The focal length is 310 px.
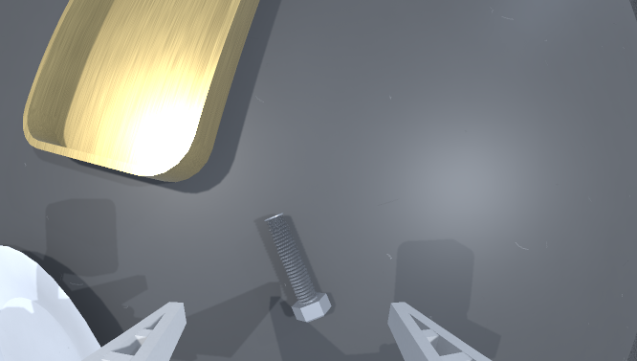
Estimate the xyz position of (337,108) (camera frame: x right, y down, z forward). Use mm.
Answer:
(10, -37, 159)

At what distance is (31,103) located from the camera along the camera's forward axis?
0.389 ft

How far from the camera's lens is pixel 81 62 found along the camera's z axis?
14.8 centimetres

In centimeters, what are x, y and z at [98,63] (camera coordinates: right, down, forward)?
(-13.2, -7.5, 14.9)

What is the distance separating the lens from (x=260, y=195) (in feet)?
0.499

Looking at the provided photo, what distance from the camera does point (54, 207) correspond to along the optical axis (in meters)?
0.142

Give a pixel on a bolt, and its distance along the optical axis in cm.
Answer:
(297, 274), 13.8 cm

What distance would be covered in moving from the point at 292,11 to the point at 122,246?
0.538ft

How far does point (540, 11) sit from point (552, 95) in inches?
2.96

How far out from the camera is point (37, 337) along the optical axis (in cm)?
12.7

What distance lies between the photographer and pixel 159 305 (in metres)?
0.142

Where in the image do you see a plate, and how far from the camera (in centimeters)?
[18, 326], 12.6 centimeters

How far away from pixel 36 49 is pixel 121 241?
168 mm

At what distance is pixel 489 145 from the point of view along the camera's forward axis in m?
0.164

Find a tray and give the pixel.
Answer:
(143, 67)

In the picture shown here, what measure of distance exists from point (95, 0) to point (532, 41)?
0.995 ft

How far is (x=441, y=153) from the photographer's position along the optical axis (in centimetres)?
16.1
